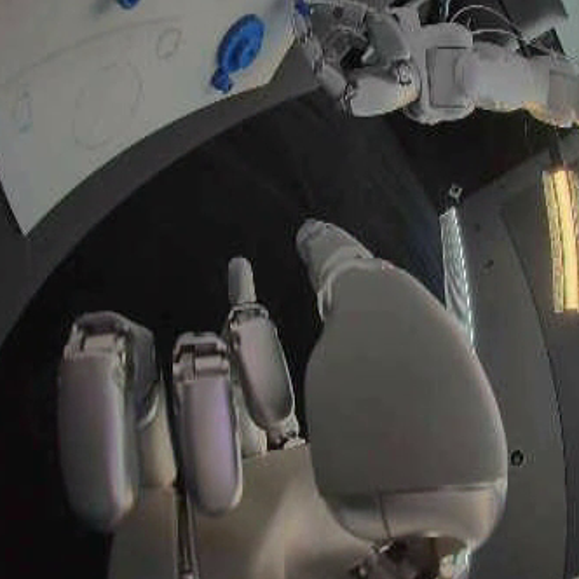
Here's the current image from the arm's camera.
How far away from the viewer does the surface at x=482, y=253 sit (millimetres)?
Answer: 1868 millimetres
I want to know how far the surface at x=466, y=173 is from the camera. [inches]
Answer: 89.6 inches
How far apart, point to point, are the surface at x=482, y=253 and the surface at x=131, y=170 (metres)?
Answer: 2.682 metres
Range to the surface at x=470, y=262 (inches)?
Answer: 76.4 inches
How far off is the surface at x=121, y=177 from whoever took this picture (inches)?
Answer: 9.0 inches
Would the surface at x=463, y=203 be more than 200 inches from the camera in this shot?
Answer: nope
